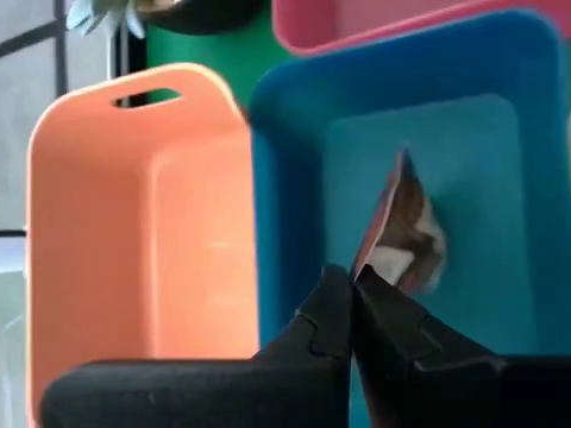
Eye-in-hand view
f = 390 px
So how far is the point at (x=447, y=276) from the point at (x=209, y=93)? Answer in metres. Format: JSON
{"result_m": 0.167}
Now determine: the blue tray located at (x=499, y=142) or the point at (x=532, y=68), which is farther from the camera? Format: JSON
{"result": "blue tray located at (x=499, y=142)"}
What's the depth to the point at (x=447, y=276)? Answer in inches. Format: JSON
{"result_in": 8.3}
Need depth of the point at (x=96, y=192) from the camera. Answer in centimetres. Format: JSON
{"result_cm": 28.3}
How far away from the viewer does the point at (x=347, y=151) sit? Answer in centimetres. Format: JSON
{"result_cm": 24.0}
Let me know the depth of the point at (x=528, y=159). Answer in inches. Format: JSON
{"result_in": 7.2}
